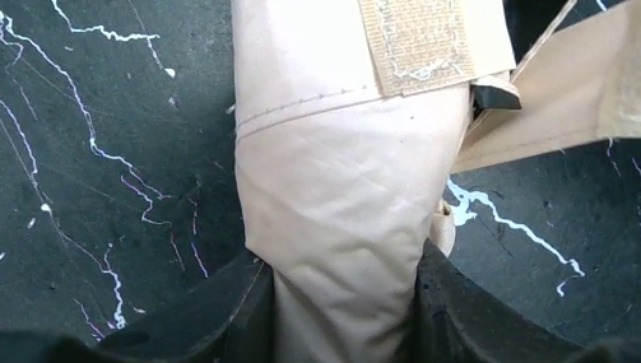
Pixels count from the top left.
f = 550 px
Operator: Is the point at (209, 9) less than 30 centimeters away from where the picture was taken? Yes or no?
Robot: Yes.
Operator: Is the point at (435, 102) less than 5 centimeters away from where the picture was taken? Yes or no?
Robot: No.
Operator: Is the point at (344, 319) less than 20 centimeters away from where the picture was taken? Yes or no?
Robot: Yes.
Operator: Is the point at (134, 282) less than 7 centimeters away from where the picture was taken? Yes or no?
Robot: No.
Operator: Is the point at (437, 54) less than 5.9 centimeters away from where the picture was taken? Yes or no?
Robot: No.
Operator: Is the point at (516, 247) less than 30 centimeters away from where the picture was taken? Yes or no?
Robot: Yes.
